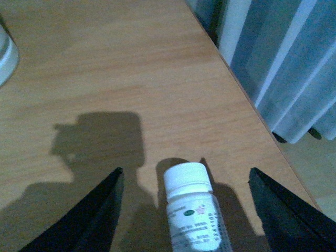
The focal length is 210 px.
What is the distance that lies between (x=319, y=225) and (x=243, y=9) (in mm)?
376

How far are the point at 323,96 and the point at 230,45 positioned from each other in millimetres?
274

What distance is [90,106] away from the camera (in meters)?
0.21

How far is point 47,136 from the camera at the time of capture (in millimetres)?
187

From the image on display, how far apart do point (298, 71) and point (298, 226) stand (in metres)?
0.50

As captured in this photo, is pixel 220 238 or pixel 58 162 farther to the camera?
pixel 58 162

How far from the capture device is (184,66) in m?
0.24

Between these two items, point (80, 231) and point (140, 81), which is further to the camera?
point (140, 81)

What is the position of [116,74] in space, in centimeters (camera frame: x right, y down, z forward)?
(-5.9, -6.2, 23.7)

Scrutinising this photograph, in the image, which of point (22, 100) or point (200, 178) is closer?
point (200, 178)

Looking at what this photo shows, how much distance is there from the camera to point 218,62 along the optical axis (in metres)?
0.25

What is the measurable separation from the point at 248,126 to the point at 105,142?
0.418 ft

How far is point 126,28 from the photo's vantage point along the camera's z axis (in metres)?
0.29

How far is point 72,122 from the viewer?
0.20 meters

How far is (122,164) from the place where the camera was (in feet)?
0.55

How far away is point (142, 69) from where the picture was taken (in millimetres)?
242

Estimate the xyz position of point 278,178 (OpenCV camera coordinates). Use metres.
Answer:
(0.082, 0.037, 0.154)
